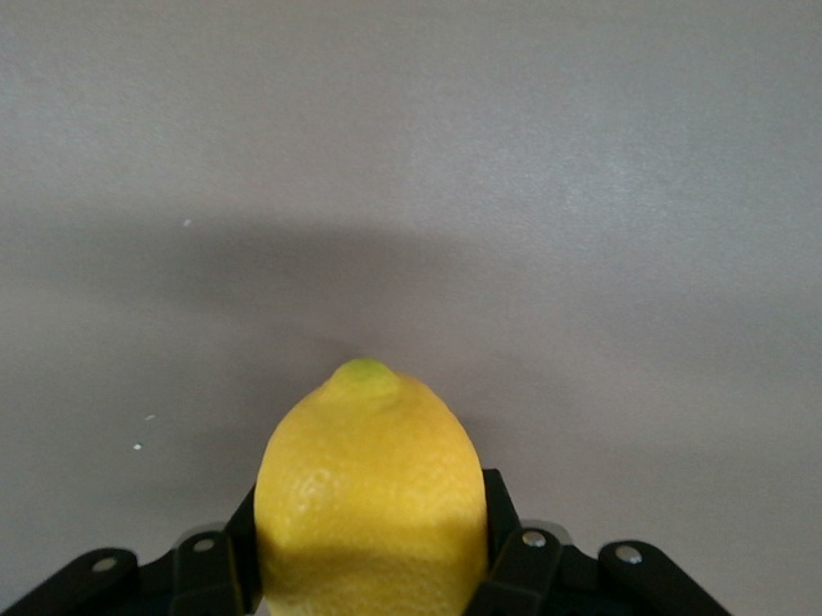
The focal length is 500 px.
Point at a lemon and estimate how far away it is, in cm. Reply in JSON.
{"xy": [369, 494], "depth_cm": 10.6}
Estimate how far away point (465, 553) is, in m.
0.111
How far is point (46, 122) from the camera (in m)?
0.186
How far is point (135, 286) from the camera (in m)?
0.197
